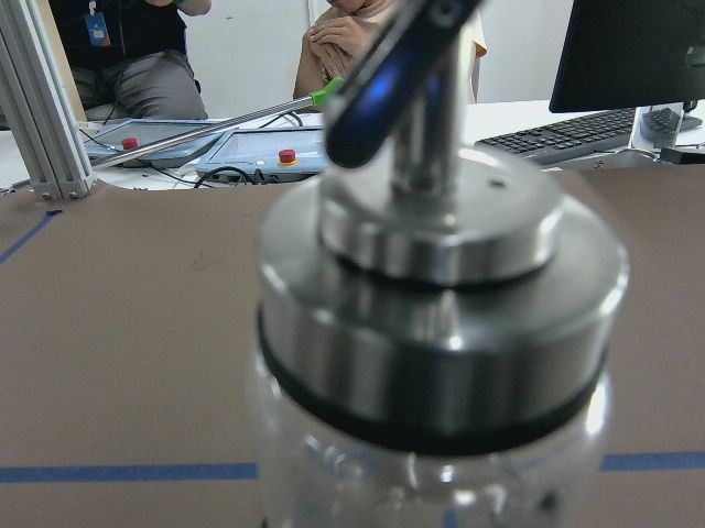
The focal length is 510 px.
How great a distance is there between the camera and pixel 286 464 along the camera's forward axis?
0.251 metres

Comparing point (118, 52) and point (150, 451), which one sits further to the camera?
point (118, 52)

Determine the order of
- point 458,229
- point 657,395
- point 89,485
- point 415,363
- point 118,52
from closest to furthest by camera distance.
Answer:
point 415,363 → point 458,229 → point 89,485 → point 657,395 → point 118,52

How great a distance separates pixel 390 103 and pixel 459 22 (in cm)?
3.7

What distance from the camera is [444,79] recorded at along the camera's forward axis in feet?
0.704

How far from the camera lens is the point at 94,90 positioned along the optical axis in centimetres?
153.0

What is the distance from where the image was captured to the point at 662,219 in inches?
19.41

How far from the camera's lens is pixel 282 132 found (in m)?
1.041

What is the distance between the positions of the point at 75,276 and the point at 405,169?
1.173 feet

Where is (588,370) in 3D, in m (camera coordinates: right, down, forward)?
(0.131, 0.060, 0.283)

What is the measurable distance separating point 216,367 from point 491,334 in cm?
20.0

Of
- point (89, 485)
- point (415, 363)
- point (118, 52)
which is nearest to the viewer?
point (415, 363)

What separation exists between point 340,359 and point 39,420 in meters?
0.219

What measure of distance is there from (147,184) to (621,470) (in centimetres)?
84.9

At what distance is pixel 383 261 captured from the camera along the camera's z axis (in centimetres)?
23.9

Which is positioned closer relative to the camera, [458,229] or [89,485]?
[458,229]

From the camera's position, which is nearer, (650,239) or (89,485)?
(89,485)

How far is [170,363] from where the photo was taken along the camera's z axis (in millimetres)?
355

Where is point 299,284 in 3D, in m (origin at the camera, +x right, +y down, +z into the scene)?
(-0.026, 0.011, 0.245)

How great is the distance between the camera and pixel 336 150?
7.19 inches

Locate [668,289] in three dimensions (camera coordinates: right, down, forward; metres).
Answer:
(0.245, 0.021, 0.396)

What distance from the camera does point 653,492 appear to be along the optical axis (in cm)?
25.3

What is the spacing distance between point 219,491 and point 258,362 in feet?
0.289
